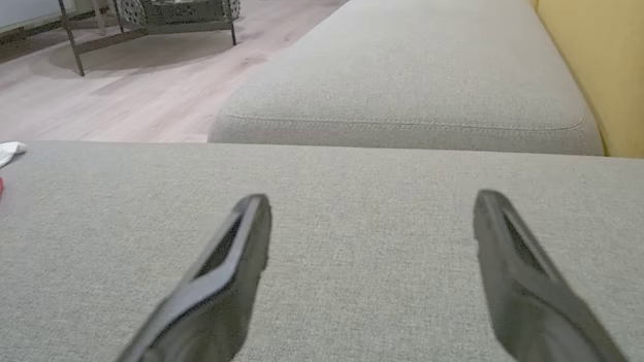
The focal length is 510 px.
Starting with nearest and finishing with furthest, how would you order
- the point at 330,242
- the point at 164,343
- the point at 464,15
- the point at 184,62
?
the point at 164,343 < the point at 330,242 < the point at 464,15 < the point at 184,62

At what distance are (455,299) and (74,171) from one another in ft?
1.27

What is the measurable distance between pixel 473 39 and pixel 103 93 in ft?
5.11

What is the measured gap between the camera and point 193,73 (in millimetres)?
2159

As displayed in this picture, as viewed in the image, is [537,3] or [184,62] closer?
[537,3]

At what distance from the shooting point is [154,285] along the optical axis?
332 mm

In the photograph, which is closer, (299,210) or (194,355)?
(194,355)

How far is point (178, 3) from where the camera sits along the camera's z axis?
9.694ft

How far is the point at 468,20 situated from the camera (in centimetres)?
103.6

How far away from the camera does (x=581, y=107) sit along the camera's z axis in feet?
2.21

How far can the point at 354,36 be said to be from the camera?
0.96 metres

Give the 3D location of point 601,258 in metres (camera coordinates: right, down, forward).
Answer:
(0.177, 0.049, 0.311)

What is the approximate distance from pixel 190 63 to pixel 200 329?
2.37 m

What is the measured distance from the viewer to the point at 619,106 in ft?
2.04

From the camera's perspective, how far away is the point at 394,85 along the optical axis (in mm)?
725

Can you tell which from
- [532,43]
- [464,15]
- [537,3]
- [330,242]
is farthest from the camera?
[537,3]

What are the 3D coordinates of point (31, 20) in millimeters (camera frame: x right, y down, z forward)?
(-1439, -801, 2606)

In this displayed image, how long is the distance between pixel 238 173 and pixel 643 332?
1.091ft

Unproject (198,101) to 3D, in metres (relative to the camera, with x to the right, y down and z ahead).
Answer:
(-0.434, -0.282, 1.840)

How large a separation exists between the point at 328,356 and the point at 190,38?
8.859ft

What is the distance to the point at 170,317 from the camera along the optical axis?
7.9 cm

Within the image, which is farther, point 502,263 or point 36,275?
point 36,275

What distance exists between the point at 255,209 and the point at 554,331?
0.192 feet
